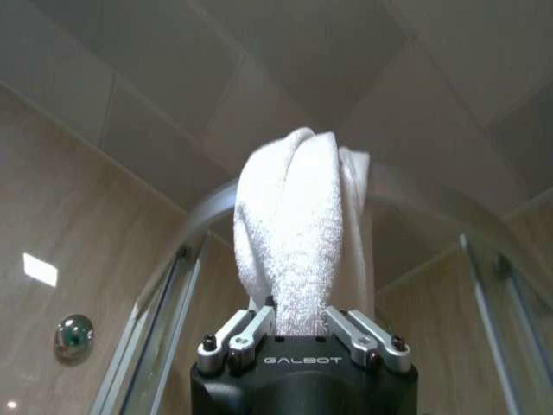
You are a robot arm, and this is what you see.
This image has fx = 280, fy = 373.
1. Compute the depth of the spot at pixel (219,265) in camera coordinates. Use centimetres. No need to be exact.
115 cm
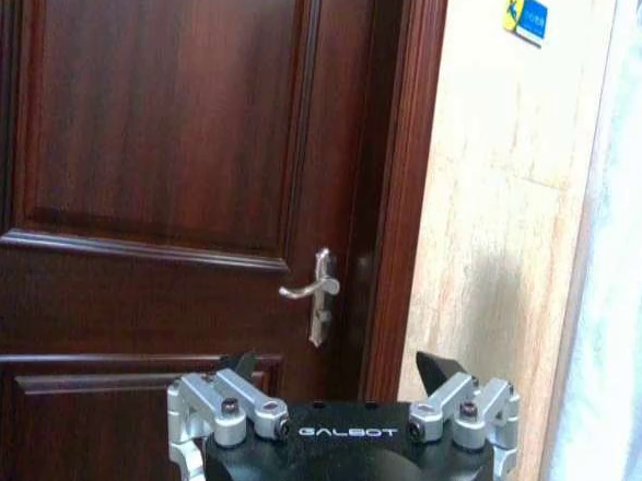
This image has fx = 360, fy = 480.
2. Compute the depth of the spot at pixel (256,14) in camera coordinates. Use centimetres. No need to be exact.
62 cm
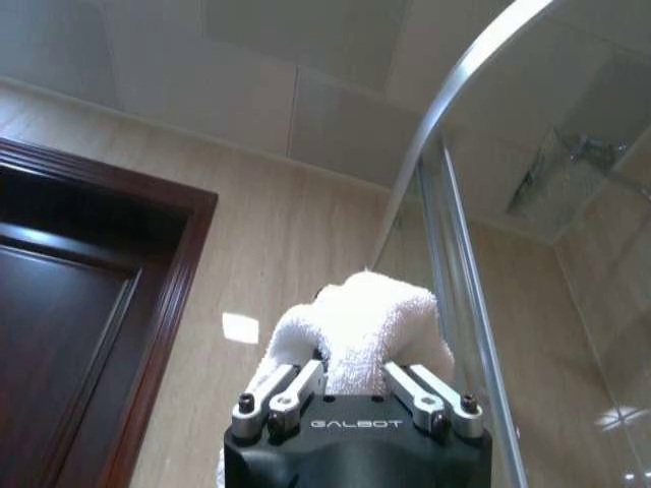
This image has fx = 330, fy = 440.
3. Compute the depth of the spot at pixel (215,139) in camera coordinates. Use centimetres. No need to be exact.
125 cm
